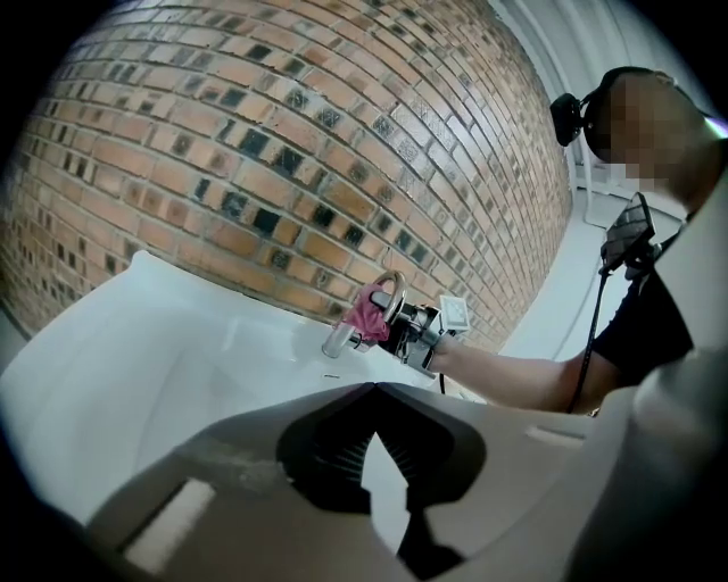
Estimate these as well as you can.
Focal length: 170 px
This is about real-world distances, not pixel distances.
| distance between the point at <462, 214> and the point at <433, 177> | 6.1 in |
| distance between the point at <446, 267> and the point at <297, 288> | 17.8 in |
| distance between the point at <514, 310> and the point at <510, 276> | 14.9 in |
